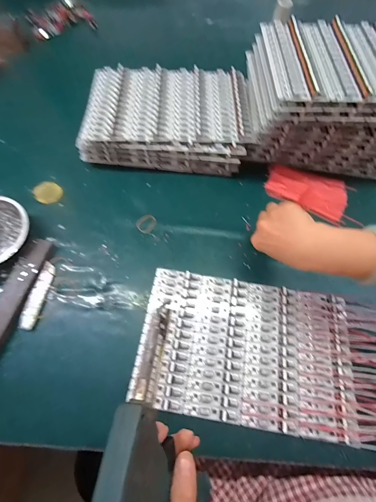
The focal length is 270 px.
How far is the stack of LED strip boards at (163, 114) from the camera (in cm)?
52.5
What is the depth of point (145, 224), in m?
0.46
